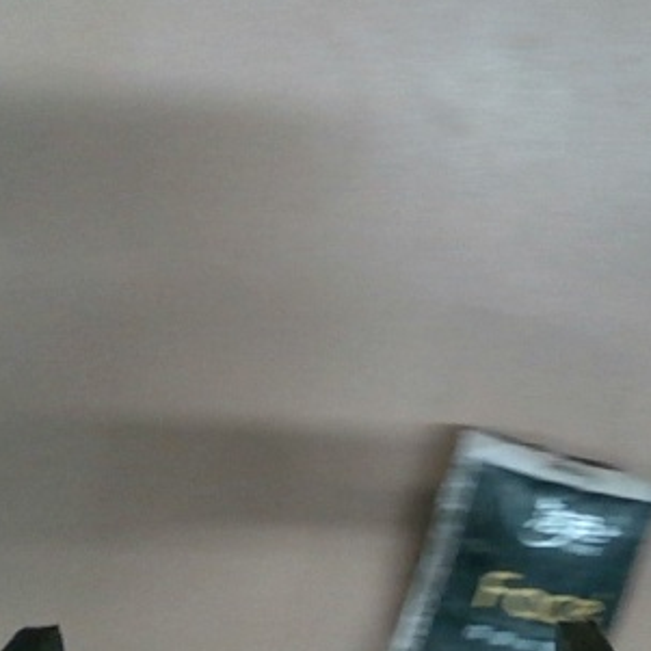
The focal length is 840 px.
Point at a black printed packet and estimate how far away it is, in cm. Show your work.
Position in the image: (537, 535)
Edge pixels: (423, 556), (614, 618)
Apparent size = sqrt((614 - 423)**2 + (618 - 556)**2) = 201 px
Real size ~ 5.3 cm
Distance from the camera = focal length * real size / apparent size = 840 * 5.3 / 201 = 22.1 cm
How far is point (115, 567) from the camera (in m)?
0.23
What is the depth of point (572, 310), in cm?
22.5
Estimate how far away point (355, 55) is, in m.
0.20
